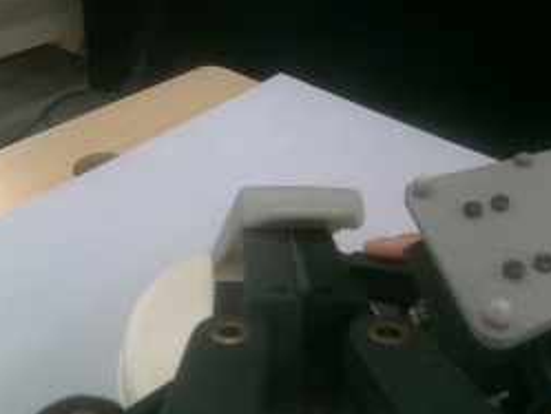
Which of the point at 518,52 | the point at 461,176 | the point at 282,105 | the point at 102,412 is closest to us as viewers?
the point at 102,412

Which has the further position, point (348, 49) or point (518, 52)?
point (348, 49)

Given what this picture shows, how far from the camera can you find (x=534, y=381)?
8.7 cm

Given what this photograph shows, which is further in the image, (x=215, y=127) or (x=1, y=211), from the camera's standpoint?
(x=215, y=127)

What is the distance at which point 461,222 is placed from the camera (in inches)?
4.95

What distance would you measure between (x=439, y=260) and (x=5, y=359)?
22.7 centimetres

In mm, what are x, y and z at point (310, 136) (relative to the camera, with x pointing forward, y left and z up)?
(462, -32, 66)

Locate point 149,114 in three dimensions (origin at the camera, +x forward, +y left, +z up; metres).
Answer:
(0.490, 0.131, 0.096)

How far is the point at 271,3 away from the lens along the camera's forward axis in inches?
30.53

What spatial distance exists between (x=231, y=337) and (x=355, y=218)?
0.169 feet

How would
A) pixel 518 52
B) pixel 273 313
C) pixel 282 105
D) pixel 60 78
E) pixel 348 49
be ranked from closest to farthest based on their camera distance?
pixel 273 313 → pixel 282 105 → pixel 518 52 → pixel 348 49 → pixel 60 78

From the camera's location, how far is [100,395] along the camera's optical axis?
232 millimetres

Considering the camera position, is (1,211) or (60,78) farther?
(60,78)

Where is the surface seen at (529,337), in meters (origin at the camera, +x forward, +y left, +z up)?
(0.102, -0.052, -0.027)

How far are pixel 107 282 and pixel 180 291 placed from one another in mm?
164

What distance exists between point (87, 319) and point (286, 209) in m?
0.200

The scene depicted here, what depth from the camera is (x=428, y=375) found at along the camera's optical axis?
6.4 cm

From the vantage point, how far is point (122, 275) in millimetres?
294

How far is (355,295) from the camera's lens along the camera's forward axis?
0.083 m

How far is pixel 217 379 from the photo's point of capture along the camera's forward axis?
0.062 meters

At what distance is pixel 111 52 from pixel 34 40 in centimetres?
24.5

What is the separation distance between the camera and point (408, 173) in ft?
1.430
